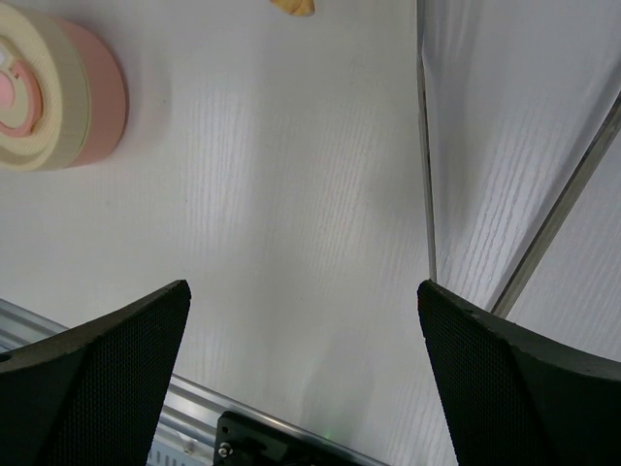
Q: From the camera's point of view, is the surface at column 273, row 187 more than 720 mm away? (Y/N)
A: N
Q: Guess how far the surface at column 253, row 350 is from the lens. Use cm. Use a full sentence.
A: The estimated depth of the surface at column 253, row 350 from the camera is 33.4 cm.
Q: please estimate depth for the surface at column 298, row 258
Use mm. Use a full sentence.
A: The z-distance from the camera to the surface at column 298, row 258 is 295 mm.
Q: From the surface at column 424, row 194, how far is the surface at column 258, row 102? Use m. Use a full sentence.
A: The distance of the surface at column 424, row 194 from the surface at column 258, row 102 is about 0.134 m.
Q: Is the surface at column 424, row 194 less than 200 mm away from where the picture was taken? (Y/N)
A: N
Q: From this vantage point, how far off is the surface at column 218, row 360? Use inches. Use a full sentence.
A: The distance between the lens and the surface at column 218, row 360 is 13.8 in.
